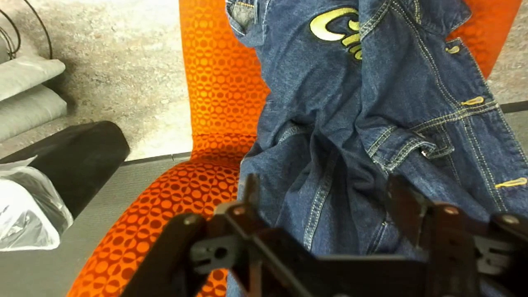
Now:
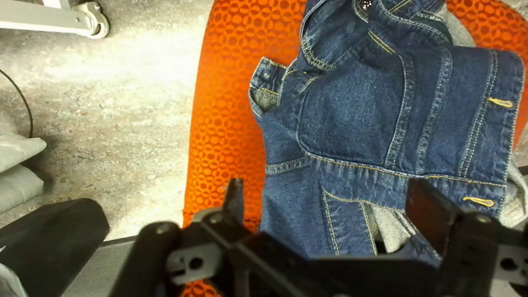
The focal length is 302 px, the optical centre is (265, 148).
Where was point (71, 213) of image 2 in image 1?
[94, 133]
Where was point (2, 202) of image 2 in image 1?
[31, 118]
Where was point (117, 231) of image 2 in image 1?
[137, 152]
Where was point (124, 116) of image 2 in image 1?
[136, 40]
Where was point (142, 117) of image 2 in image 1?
[153, 40]
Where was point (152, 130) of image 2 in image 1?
[163, 54]
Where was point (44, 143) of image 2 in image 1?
[63, 65]
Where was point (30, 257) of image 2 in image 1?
[60, 166]
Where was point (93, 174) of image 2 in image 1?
[111, 97]
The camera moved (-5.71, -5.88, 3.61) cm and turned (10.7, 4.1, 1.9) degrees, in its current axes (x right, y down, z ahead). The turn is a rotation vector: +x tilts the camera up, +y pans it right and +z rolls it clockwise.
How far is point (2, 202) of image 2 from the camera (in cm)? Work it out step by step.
Same point in image 1: (31, 118)
Lens distortion: small
With the camera's turn undone = (31, 118) rotated by (-10.7, -4.1, -1.9) degrees = (-6, 183)
Parallax in y = 183 - 202 = -19 px
Pixels from centre = 183 - 148 = 35 px
Depth = (focal length × move down - pixels from centre × move ahead) / parallax = (302 × (-5.88) - 35 × 3.61) / (-19) = (-1775.76 - 126.35) / (-19) = -1902.11 / (-19) = 100.1 cm
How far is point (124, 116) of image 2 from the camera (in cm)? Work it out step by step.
Same point in image 1: (136, 40)
Lens distortion: small
With the camera's turn undone = (136, 40) rotated by (-10.7, -4.1, -1.9) degrees = (114, 102)
Parallax in y = 102 - 116 = -14 px
Pixels from centre = 102 - 148 = -46 px
Depth = (focal length × move down - pixels from centre × move ahead) / parallax = (302 × (-5.88) - (-46) × 3.61) / (-14) = (-1775.76 - (-166.06)) / (-14) = -1609.7 / (-14) = 115.0 cm
